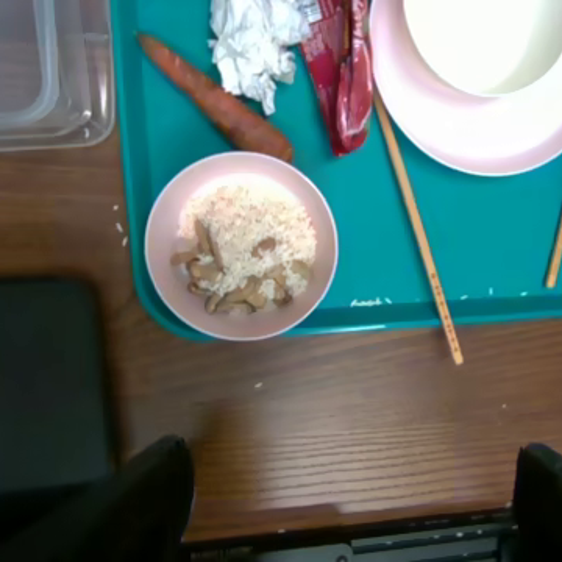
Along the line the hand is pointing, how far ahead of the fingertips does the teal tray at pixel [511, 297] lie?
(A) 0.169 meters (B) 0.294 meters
B
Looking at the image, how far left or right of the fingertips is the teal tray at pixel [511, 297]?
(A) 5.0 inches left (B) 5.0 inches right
B
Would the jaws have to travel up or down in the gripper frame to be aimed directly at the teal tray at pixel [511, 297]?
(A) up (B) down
B
